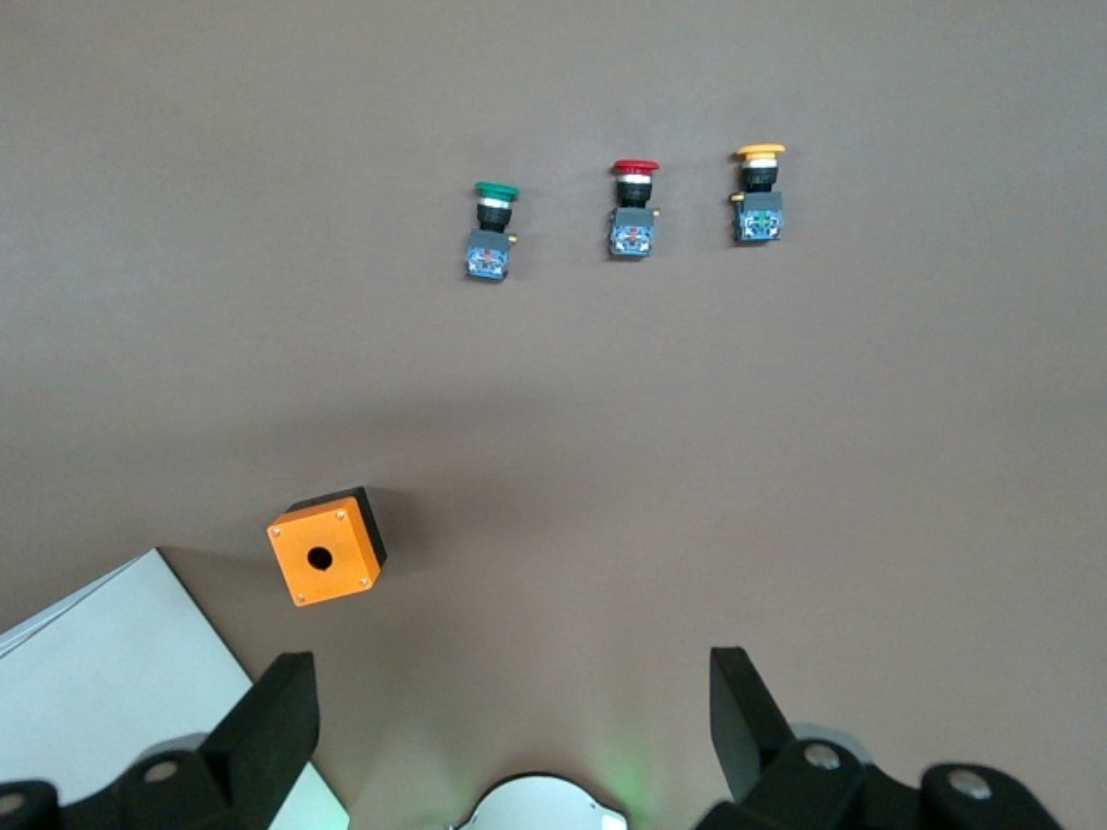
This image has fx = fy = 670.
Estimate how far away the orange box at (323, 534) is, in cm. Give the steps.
Physical span ≈ 8.9 cm
Edge pixels: (312, 500), (343, 595)
Span in pixels = √((343 − 312)² + (595 − 500)²) = 100 px
Depth = focal length × physical span / span in pixels = 670 × 8.9 / 100 = 59.6 cm
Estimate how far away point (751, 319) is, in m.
0.601
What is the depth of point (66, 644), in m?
0.489
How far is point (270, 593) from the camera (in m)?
0.646
